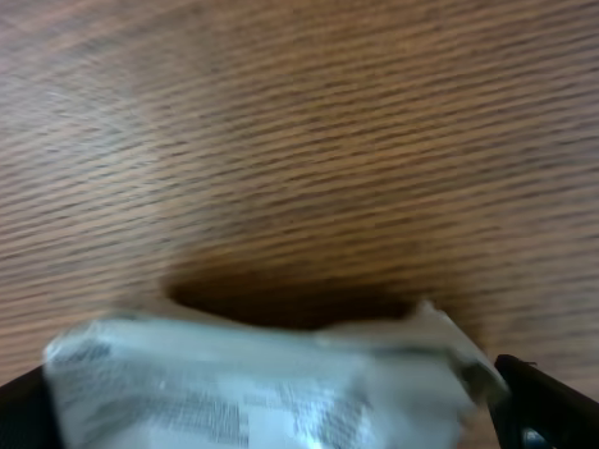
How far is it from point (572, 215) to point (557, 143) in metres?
0.017

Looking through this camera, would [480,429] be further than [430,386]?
Yes

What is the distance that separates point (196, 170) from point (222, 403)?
52mm

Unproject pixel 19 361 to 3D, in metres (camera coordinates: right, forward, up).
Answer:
(-0.082, 0.118, -0.040)

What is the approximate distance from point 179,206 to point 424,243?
60 millimetres

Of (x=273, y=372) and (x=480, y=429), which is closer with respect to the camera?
(x=273, y=372)

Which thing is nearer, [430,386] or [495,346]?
[430,386]

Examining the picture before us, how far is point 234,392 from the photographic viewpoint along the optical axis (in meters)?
0.083

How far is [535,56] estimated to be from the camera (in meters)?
0.086

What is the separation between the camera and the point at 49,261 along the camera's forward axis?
0.359ft

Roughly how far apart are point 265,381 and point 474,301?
5.3 centimetres

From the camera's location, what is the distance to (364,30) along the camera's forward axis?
0.088 metres

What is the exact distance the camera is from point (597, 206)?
0.092 metres

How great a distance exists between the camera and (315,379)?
0.081m

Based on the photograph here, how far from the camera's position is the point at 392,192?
0.316 ft

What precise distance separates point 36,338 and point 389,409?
3.90 inches

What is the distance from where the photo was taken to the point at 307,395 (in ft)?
0.267

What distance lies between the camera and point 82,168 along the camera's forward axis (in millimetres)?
102

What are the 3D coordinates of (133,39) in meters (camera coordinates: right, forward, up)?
(-0.038, 0.093, 0.042)

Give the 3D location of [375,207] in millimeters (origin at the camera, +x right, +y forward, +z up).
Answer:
(18, 97, 4)

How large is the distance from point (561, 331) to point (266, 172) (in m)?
0.080
